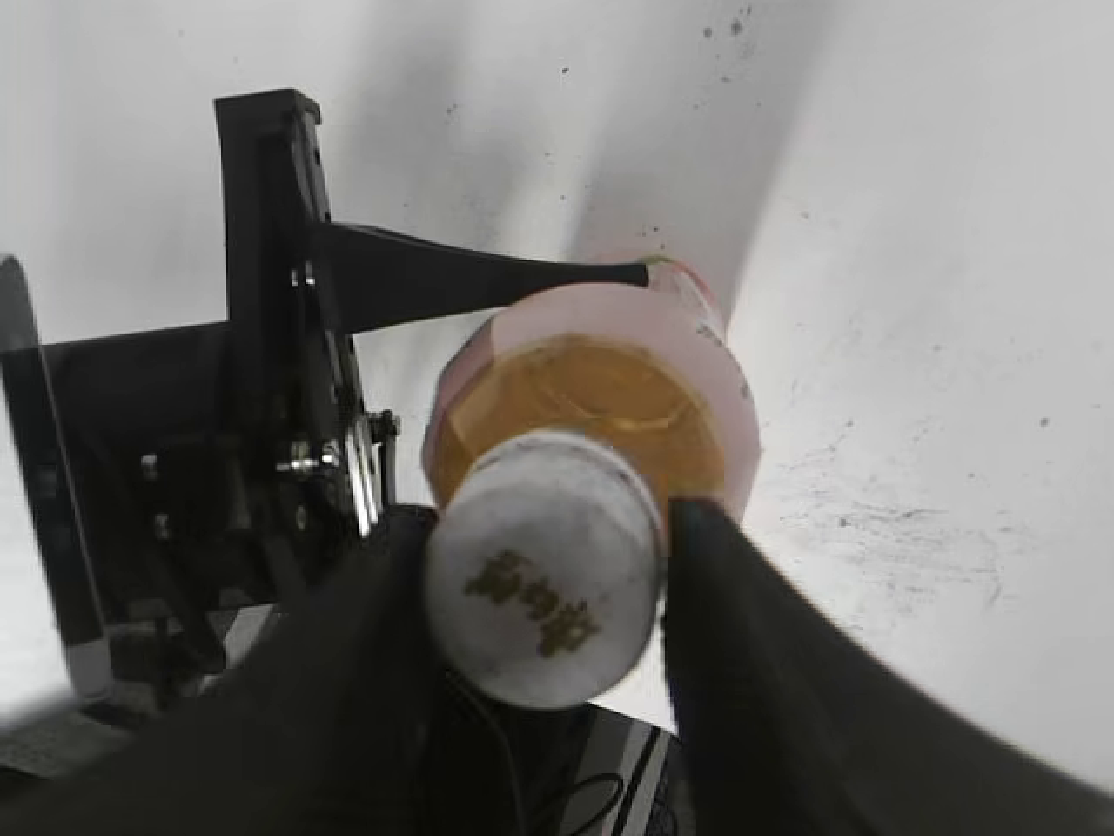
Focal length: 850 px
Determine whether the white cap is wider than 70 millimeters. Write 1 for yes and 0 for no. 0
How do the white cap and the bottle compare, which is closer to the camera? the white cap
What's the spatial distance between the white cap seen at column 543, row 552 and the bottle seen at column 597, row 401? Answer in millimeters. approximately 44 millimeters
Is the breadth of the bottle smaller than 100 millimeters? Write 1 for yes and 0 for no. 1
